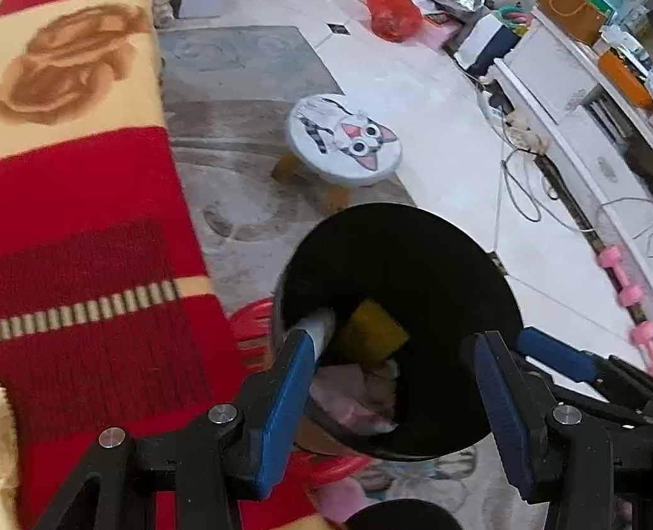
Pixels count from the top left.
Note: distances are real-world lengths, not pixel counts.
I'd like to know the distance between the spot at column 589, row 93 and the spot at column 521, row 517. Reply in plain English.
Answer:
Approximately 1.41 metres.
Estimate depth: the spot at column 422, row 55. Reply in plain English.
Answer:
Its depth is about 1.50 metres.
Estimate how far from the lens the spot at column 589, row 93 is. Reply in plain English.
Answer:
The camera is 1.10 metres from the spot at column 589, row 93.
